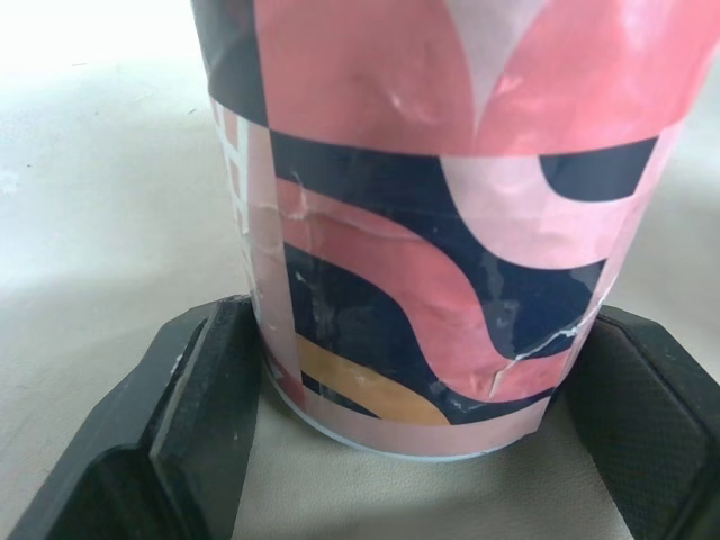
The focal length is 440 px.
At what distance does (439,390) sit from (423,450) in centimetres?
1.4

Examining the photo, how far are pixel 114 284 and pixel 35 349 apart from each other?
0.022 m

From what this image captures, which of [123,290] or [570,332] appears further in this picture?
[123,290]

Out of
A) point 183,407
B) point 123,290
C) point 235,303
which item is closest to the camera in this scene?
point 183,407

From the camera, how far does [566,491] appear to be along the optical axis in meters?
0.080

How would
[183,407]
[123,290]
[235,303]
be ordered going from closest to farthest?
[183,407]
[235,303]
[123,290]

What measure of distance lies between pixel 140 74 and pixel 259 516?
0.611ft

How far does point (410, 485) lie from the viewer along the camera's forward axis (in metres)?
0.080

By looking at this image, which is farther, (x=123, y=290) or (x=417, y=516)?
(x=123, y=290)

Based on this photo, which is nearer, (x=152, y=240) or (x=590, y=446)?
(x=590, y=446)

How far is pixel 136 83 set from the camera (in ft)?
0.604

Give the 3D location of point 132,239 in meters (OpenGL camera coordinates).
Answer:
(-0.064, 0.009, -0.123)

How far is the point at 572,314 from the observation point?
6.0 cm

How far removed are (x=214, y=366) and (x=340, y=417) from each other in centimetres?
2.1

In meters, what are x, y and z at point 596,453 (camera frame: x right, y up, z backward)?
(0.041, -0.032, -0.076)

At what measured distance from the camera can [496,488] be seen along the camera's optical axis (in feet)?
0.262

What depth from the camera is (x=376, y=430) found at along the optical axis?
0.069 metres

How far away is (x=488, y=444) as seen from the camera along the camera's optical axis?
2.82 inches

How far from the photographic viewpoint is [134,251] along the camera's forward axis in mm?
120

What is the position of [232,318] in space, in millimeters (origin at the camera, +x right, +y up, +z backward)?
(-22, -8, -75)

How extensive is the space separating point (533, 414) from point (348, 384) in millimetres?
32

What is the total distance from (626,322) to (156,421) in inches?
2.86

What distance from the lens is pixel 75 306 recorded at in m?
0.107
